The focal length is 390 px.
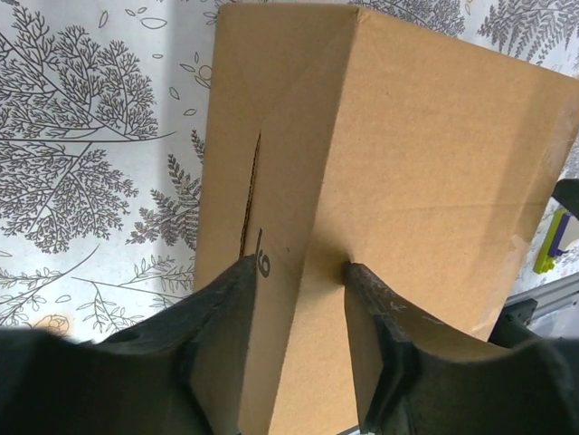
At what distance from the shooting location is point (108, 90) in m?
0.182

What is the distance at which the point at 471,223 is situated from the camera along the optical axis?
0.594 ft

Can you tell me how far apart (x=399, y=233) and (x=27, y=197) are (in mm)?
168

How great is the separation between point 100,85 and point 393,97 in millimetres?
133

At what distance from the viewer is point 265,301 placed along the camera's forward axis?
0.159m

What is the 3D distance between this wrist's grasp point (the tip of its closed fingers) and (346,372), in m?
0.061

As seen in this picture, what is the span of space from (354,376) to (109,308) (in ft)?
0.544

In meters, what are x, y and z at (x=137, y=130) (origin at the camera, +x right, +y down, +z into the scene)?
(-0.075, -0.043, 0.196)

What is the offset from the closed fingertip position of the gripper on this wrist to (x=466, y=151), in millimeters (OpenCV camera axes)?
(68, -47, 8)

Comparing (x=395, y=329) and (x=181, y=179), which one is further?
(x=181, y=179)

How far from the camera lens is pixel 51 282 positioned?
20.5 cm

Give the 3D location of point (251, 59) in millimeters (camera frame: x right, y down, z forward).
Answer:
(-15, -65, 161)

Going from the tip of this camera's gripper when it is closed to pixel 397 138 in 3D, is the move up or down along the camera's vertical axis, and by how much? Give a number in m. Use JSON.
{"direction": "up", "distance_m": 0.048}

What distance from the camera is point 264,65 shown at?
0.498 feet

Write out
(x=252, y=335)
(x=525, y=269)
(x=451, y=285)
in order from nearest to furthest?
(x=252, y=335), (x=451, y=285), (x=525, y=269)

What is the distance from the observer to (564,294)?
65.9 cm

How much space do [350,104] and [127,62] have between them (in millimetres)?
119

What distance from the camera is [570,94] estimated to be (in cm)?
18.2

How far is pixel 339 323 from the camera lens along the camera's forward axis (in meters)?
0.158

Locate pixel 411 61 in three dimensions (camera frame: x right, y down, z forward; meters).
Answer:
(0.039, -0.050, 0.123)

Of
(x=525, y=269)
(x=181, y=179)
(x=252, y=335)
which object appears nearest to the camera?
(x=252, y=335)

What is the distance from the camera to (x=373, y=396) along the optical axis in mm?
83

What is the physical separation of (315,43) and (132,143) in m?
0.116

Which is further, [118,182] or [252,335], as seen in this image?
[118,182]

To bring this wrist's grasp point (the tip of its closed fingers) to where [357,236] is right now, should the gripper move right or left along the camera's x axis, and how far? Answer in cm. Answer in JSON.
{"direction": "right", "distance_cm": 2.1}

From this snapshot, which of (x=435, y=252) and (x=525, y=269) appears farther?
(x=525, y=269)

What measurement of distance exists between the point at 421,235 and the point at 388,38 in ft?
0.269
